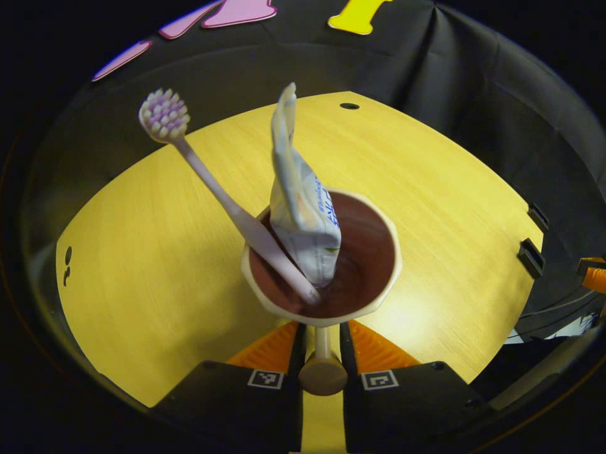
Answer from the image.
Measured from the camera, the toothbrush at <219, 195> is 8.6 cm away.
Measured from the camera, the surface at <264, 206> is 26.2 cm away.
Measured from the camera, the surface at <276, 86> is 38.1 cm away.
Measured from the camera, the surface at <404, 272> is 20.6 cm away.
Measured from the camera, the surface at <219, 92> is 31.7 cm away.
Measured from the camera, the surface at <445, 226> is 23.6 cm away.
